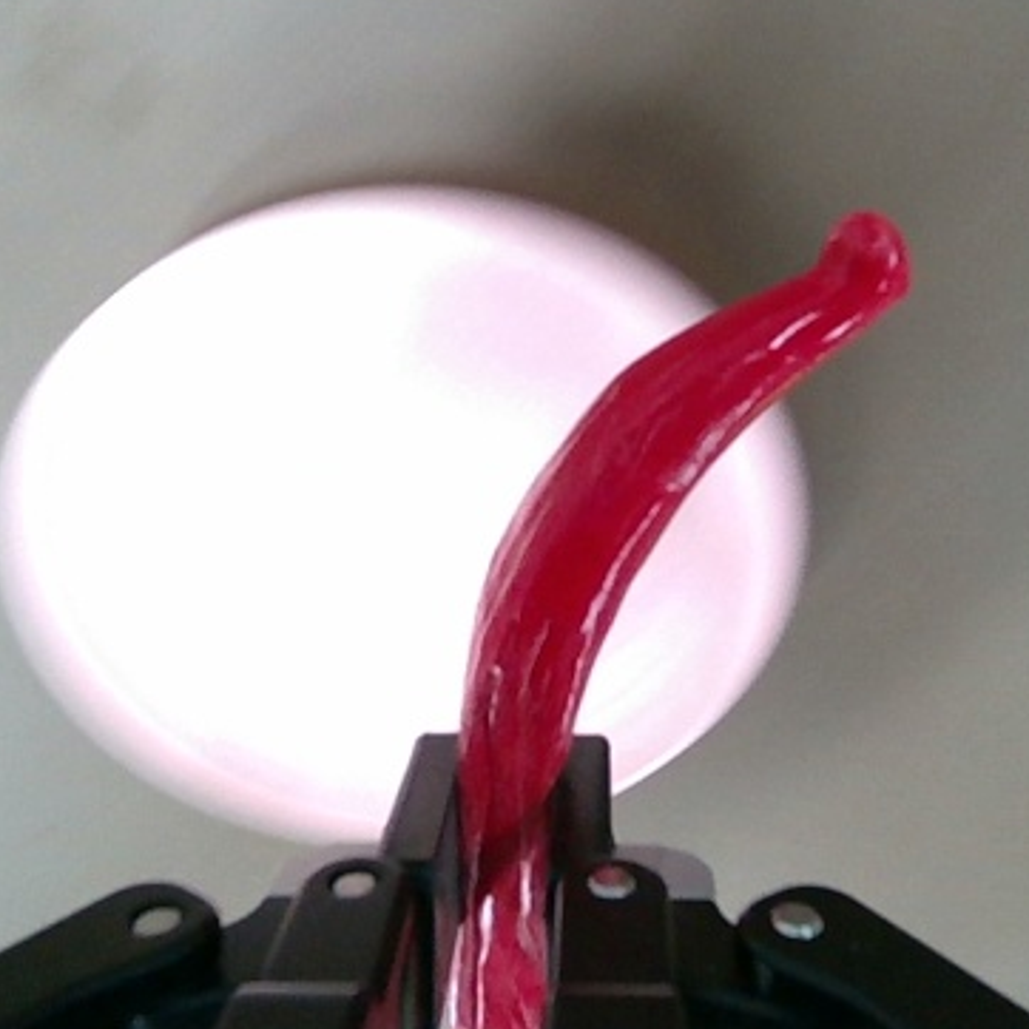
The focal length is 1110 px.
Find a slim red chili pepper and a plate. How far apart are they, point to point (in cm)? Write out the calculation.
Slim red chili pepper: pixel (623, 515), depth ≈ 13.7 cm
Plate: pixel (228, 544), depth ≈ 29.8 cm
Offset in the image plane ≈ 10.4 cm
Depth offset = 29.8 − 13.7 = 16.1 cm
Straight-line distance = √(offset in the image plane² + depth offset²) = √(10.4² + 16.1²) = 19.2 cm
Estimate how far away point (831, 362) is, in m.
0.289
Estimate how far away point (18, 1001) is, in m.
0.096
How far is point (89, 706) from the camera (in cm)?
29.6
